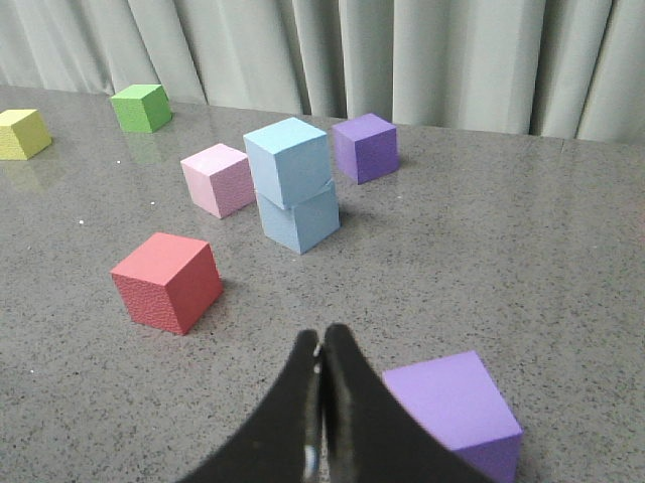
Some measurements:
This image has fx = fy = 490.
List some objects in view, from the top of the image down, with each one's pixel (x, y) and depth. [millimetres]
- green cube: [138, 108], 806 mm
- yellow cube: [23, 133], 788 mm
- purple cube: [366, 149], 596 mm
- light blue cube: [289, 159], 456 mm
- pink cube: [218, 177], 564 mm
- light blue cube: [299, 227], 499 mm
- pink cube: [168, 281], 410 mm
- purple cube: [455, 398], 289 mm

